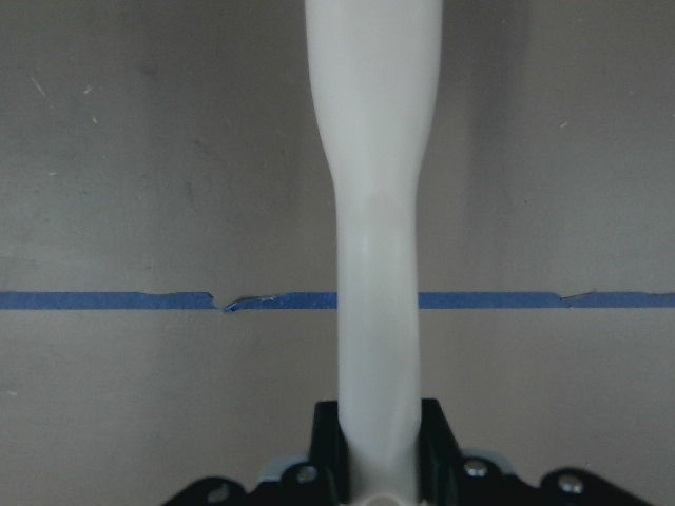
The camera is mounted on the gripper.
closer one (the surface at x=478, y=339, the surface at x=77, y=201): The surface at x=77, y=201
the surface at x=160, y=233 depth: 24.7 cm
measured depth of the surface at x=652, y=303: 27.8 cm
